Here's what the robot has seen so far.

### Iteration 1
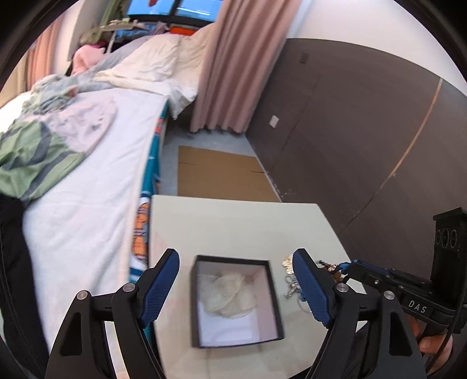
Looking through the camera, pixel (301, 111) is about 105.9 cm away.

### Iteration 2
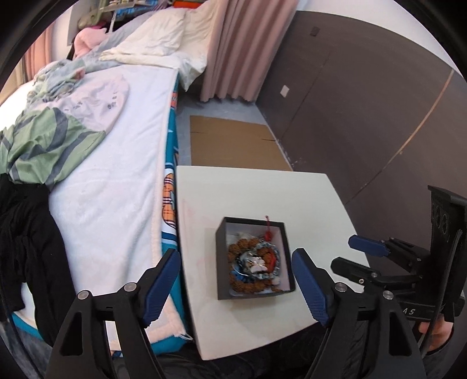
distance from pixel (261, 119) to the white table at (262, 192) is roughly 141.2 cm
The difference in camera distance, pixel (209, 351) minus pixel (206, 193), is -16.1 cm.
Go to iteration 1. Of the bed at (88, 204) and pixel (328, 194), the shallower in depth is the bed at (88, 204).
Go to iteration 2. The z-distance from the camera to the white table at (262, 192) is 39.8 cm.
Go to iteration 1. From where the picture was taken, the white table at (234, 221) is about 35.5 cm away.
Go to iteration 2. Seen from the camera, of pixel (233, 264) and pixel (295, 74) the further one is pixel (295, 74).
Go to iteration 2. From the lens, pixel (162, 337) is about 18.2 cm away.
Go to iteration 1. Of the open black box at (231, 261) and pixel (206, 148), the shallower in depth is the open black box at (231, 261).
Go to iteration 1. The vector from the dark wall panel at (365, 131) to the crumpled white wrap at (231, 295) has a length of 88.1 cm.
